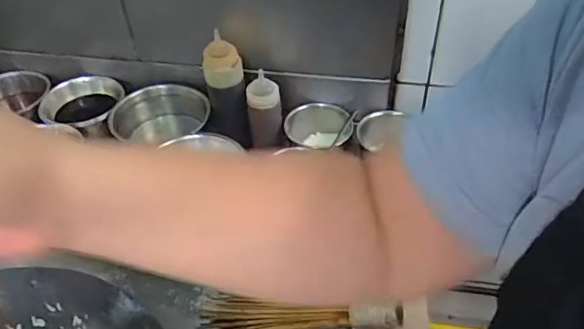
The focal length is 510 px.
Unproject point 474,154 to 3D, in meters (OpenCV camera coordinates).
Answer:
(0.100, -0.005, 0.276)

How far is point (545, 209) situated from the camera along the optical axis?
25.0 centimetres

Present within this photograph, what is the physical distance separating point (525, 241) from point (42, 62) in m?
0.993

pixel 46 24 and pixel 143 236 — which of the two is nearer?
pixel 143 236

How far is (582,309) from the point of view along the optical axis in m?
0.226

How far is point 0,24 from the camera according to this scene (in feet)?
3.258

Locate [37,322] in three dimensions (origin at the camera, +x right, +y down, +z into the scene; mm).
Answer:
(-308, 191, 614)

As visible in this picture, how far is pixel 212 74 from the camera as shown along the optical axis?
84.1cm

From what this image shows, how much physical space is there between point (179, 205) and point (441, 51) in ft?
2.415

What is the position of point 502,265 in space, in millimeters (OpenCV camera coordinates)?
(128, 62, 309)

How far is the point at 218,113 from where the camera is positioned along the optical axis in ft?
3.065

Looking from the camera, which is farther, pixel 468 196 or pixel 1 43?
pixel 1 43

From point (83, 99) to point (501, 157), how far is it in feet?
2.896

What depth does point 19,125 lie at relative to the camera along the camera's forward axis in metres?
0.237

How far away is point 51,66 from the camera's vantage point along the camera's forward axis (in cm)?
100.5

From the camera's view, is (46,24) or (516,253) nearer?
(516,253)

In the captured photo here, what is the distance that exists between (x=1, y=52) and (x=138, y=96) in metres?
0.330

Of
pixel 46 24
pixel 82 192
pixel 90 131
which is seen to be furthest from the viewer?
pixel 46 24

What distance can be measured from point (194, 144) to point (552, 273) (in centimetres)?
68.2

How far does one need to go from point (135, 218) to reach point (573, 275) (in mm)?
212

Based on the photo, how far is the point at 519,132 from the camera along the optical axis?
0.261 metres

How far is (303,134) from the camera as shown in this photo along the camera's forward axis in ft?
3.133

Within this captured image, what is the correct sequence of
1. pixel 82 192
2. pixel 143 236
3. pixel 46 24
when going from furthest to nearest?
pixel 46 24
pixel 143 236
pixel 82 192
